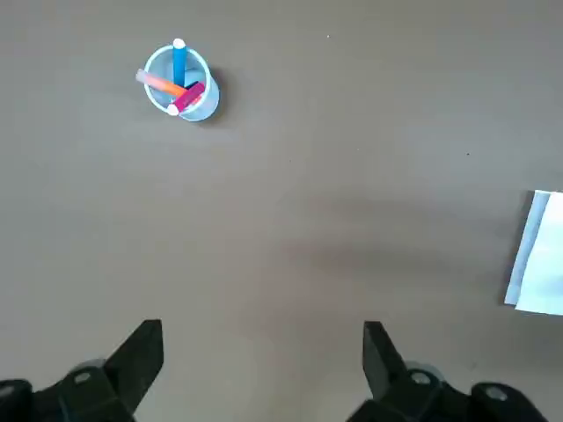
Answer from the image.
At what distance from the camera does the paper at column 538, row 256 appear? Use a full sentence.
The paper at column 538, row 256 sits 0.603m from the camera.
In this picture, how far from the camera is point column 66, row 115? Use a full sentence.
The distance between the camera and point column 66, row 115 comes out to 0.562m.
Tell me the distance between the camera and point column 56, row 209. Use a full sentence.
The depth of point column 56, row 209 is 0.588m.
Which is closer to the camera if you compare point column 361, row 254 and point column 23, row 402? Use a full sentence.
For point column 361, row 254 versus point column 23, row 402, closer to the camera is point column 23, row 402.
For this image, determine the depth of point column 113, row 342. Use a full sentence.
Point column 113, row 342 is at a depth of 0.631m.
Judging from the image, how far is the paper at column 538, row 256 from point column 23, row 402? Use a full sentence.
The vector from the paper at column 538, row 256 to point column 23, row 402 has a length of 0.734m.
